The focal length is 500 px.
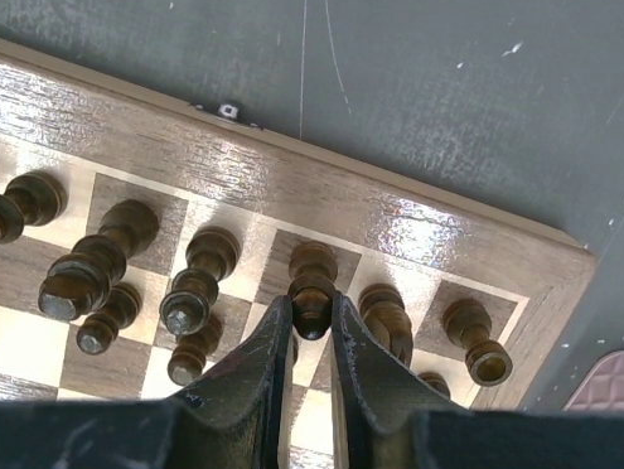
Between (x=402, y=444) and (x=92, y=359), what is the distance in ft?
0.569

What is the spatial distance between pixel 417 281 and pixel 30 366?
14.9 cm

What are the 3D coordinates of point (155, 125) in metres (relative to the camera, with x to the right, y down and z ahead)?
(-0.049, -0.034, 0.156)

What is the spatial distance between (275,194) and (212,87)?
0.153 feet

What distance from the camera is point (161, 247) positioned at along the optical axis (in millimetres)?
171

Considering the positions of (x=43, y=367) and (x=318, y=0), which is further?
(x=43, y=367)

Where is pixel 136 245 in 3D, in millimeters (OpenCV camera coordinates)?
(-54, 3, 153)

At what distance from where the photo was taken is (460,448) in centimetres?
3.3

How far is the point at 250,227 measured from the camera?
0.168 metres

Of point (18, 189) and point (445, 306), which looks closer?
point (18, 189)

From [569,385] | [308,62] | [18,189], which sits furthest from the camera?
[569,385]

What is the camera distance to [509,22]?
16.7 cm

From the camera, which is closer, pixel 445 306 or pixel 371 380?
pixel 371 380

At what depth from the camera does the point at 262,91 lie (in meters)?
0.176

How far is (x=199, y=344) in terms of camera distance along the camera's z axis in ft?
0.552

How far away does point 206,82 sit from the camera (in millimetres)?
175

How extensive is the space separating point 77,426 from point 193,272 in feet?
0.347

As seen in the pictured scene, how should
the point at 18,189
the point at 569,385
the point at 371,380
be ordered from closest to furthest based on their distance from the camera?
the point at 371,380, the point at 18,189, the point at 569,385

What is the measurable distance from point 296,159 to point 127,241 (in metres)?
0.058

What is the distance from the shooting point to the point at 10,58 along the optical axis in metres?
0.151

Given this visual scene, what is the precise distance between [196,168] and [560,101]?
0.432ft

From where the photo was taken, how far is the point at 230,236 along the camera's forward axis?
0.167 meters

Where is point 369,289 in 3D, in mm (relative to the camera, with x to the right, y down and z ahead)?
(21, 20, 176)
